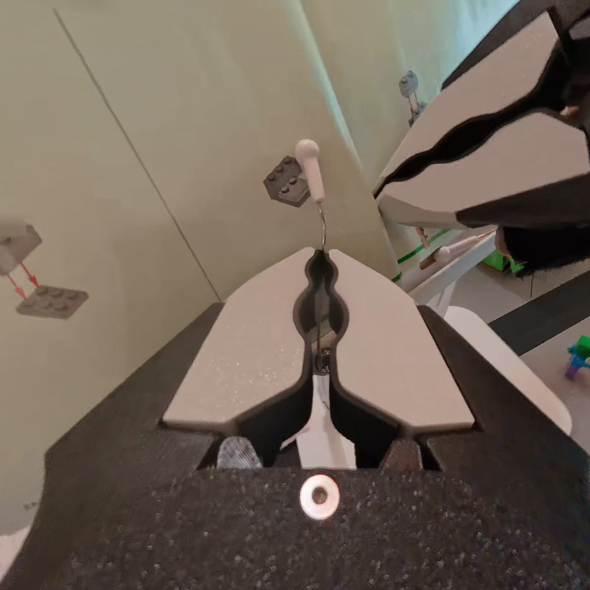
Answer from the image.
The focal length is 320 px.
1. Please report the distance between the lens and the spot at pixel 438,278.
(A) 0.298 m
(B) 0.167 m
B
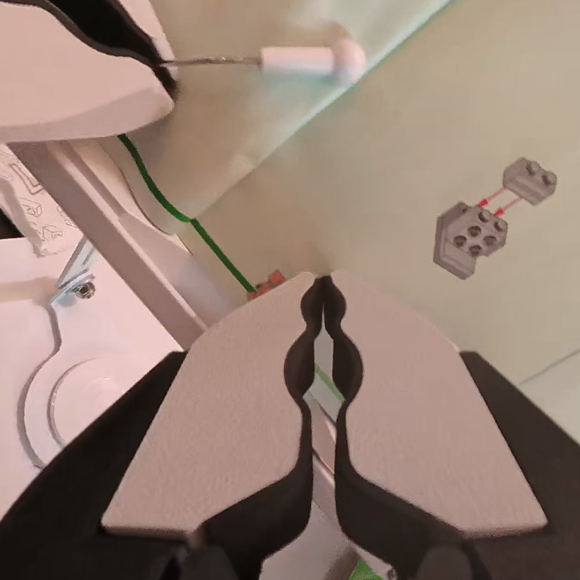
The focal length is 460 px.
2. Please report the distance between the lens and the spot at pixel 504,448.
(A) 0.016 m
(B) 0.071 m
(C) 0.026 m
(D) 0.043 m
B
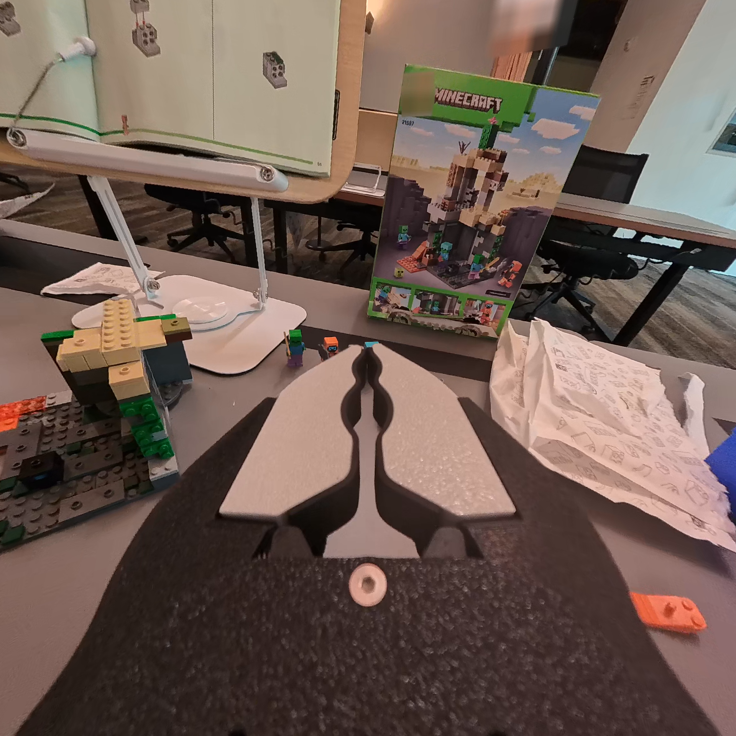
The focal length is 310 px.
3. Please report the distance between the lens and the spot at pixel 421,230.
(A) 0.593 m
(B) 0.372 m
B
